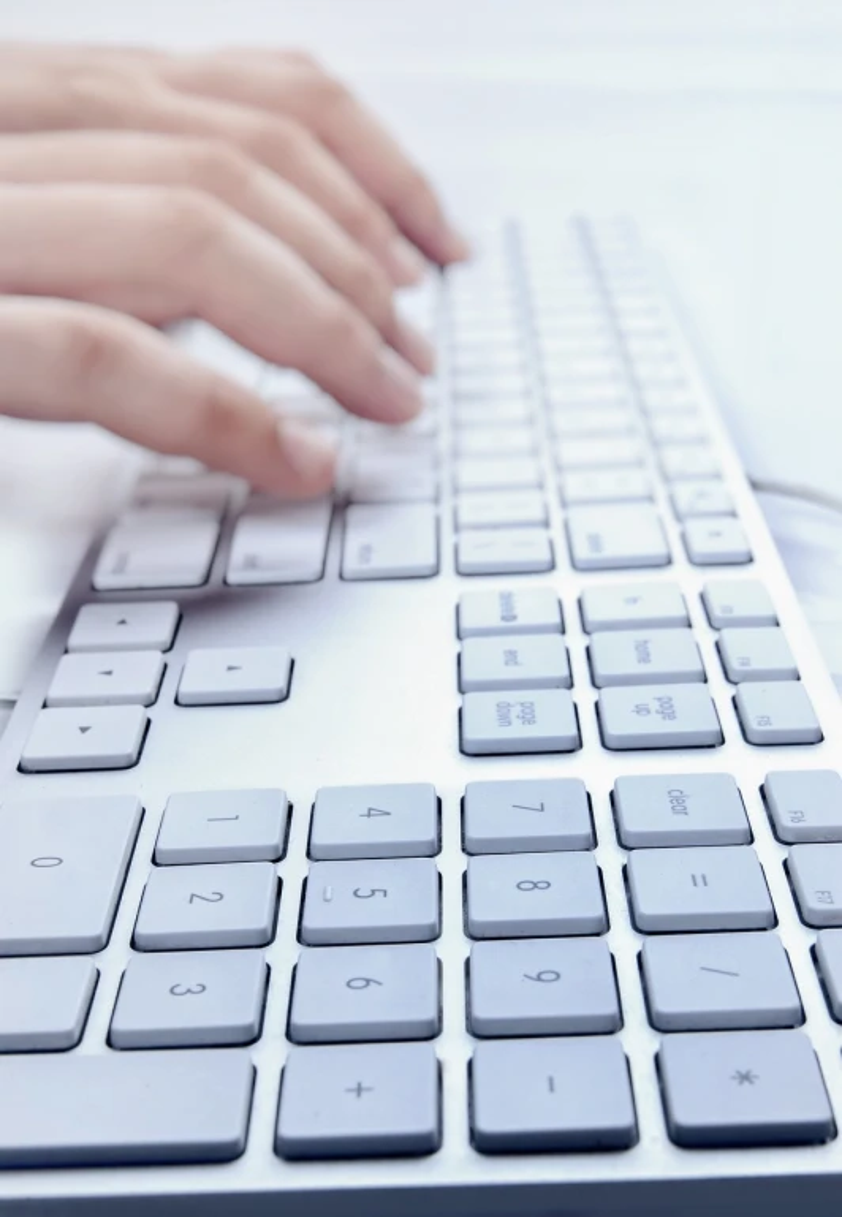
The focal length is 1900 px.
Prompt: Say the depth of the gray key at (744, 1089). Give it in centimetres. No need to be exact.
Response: The estimated depth of the gray key at (744, 1089) from the camera is 18 centimetres.

